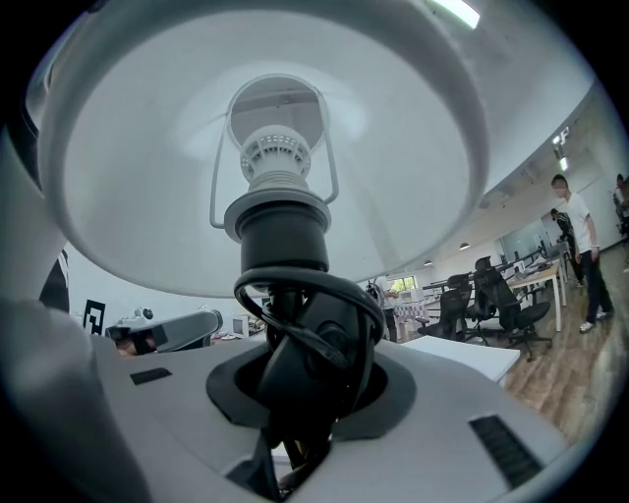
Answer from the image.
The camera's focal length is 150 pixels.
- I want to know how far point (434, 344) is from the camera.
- Approximately 592 mm
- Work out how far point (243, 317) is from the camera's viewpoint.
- Approximately 1324 mm
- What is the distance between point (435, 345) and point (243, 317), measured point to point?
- Approximately 1555 mm
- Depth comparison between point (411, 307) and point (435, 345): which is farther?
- Point (411, 307)
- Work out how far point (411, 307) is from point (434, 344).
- Approximately 2053 mm
